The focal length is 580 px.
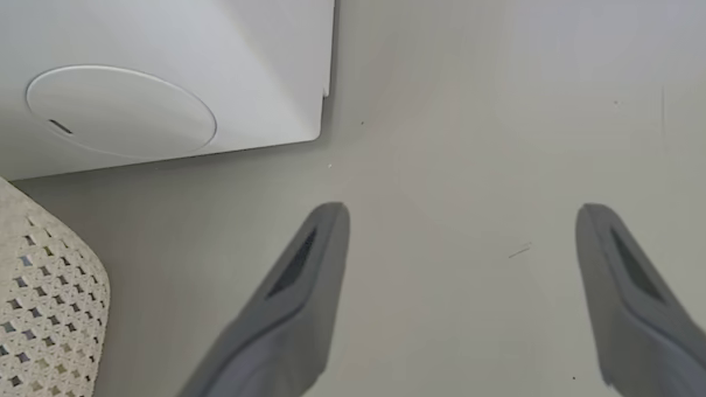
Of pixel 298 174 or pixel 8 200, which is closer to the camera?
pixel 8 200

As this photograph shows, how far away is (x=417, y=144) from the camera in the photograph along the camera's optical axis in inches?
15.27

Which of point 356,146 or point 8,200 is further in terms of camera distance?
point 356,146

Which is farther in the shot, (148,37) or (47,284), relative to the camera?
(47,284)

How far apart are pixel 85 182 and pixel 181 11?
0.23 metres

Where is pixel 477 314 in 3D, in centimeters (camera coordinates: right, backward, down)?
(7.0, -33.1, 6.5)

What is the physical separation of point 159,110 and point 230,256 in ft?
0.34

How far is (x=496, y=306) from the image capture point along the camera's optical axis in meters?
0.33

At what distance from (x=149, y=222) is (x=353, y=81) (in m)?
0.17

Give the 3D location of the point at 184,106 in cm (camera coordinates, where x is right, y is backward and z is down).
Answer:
(-9.7, -35.2, -5.4)

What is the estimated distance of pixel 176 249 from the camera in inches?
16.17

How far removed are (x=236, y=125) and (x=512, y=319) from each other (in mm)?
201

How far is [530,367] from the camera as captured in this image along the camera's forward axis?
1.024 ft

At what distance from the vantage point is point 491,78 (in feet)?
1.28

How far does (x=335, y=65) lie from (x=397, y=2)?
0.07 meters

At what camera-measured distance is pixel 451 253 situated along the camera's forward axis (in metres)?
0.35

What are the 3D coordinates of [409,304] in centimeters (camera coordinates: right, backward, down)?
(3.3, -34.6, 6.1)

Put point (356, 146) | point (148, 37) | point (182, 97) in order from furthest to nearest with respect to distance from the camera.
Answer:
point (356, 146) → point (182, 97) → point (148, 37)

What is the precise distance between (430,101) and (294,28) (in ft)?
0.35

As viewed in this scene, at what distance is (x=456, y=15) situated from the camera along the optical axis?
42.3 cm

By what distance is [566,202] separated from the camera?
34.0 centimetres

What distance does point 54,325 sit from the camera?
1.159 ft

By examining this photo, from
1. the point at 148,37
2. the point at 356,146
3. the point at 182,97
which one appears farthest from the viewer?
the point at 356,146
